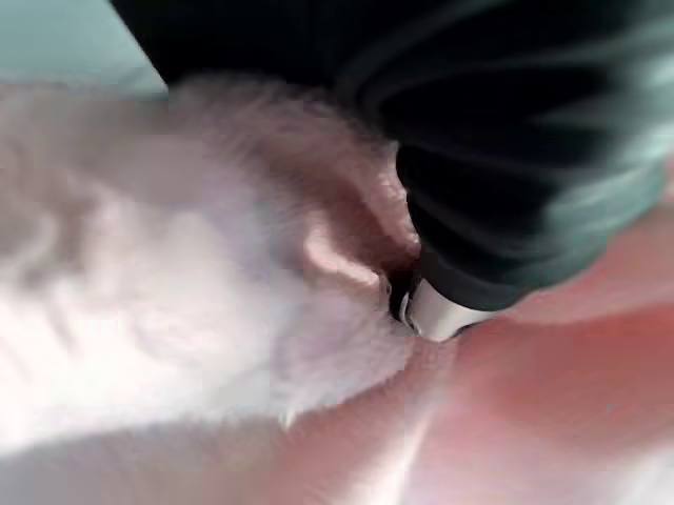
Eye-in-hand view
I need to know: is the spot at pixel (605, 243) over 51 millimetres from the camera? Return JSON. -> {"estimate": true}
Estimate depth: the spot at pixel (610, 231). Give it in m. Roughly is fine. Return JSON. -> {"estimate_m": 0.07}
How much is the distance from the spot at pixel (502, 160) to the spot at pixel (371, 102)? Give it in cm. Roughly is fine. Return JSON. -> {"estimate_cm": 3}
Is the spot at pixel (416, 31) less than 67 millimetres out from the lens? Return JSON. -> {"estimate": true}
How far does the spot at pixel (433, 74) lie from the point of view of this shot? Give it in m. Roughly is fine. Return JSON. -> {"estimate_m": 0.06}
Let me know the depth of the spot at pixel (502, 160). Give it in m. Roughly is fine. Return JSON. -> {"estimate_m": 0.06}
